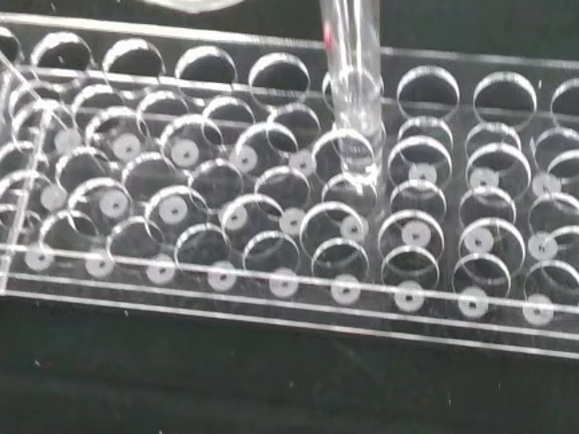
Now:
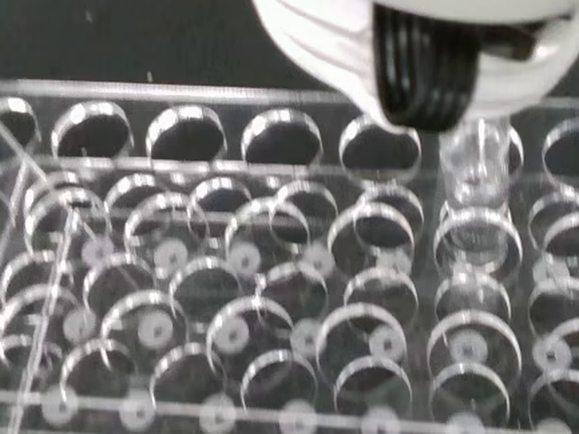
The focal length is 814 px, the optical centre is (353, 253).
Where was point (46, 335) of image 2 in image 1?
[27, 204]
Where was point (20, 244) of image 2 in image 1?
[7, 135]
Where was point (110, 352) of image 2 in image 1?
[77, 219]
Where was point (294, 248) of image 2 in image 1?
[222, 147]
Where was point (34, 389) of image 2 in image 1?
[19, 242]
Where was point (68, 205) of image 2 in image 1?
[44, 104]
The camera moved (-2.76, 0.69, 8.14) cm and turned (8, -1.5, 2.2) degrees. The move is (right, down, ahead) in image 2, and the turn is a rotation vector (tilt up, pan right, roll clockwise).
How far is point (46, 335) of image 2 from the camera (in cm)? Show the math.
Match in image 1: (27, 204)
Lens distortion: small
Without the rotation = (27, 204) rotated by (-8, 1.5, -2.2) degrees = (51, 330)
Shift in x = 51 − 46 = 5 px, too small to triangulate
Depth ≈ 25.2 cm
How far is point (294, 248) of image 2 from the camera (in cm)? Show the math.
Match in image 1: (222, 147)
Lens distortion: small
Without the rotation = (222, 147) rotated by (-8, 1.5, -2.2) degrees = (243, 266)
Shift in x = 243 − 294 = -51 px
Pixels from centre = 243 − 353 = -110 px
Depth = (focal length × move right − pixels from centre × move ahead) ÷ shift = (814 × (-2.76) − (-110) × 8.14) ÷ (-51) = (-2246.64 − (-895.4)) ÷ (-51) = -1351.24 ÷ (-51) = 26.5 cm
